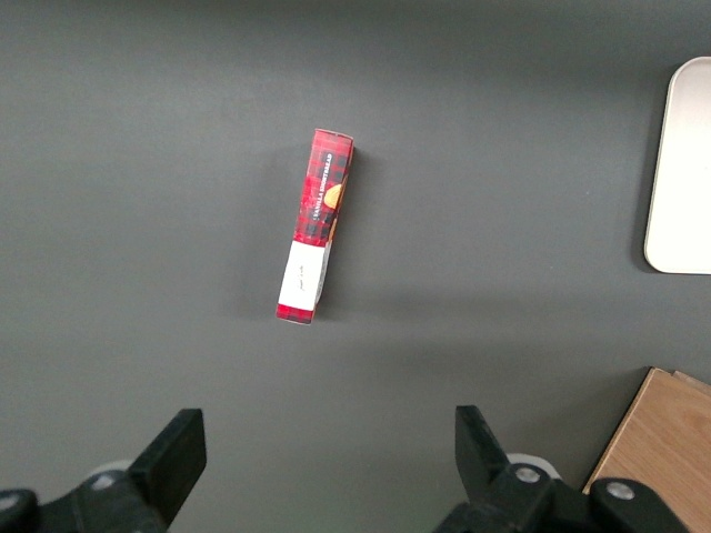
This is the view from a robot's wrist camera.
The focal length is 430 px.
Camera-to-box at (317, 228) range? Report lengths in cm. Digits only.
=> 48.8
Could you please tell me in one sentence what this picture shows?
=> A slim red and white box lies on a plain grey surface, with a white object and a wooden object at the right edge and dark gripper parts at the bottom.
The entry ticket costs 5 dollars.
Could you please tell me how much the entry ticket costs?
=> The entry ticket costs 5 dollars.
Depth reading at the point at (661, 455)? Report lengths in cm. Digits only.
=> 52.0
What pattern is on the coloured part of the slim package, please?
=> A plaid check pattern
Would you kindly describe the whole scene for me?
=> The view looks down on a mostly empty grey surface with a narrow red and white package lying on it. A white object with rounded corners is partly visible at the right edge, and a wooden object sits in the lower right corner. Two black gripper parts reach in from the bottom.
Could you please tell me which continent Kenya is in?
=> Kenya is in Africa.
